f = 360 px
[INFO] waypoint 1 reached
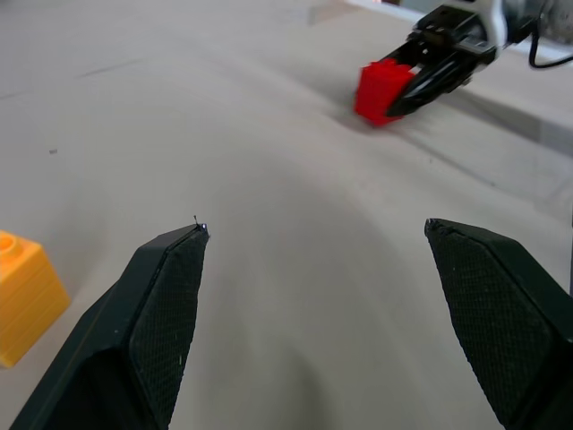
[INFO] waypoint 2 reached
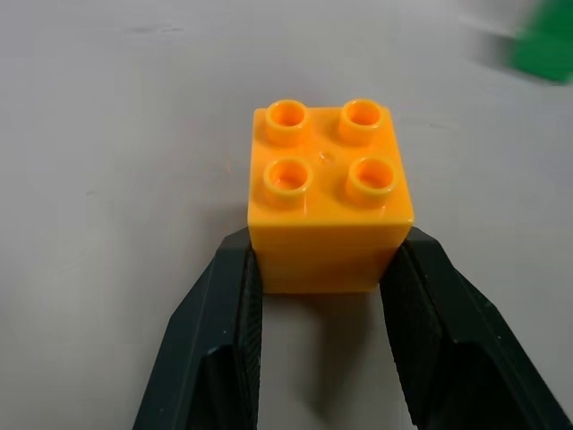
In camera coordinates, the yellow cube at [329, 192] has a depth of 7.4 cm.
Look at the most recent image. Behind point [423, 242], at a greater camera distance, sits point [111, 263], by 2.0 cm.
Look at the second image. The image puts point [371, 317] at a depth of 8.9 cm.
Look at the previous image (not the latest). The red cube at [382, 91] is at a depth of 27.3 cm.
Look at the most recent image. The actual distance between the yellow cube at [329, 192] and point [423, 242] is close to 2.4 cm.
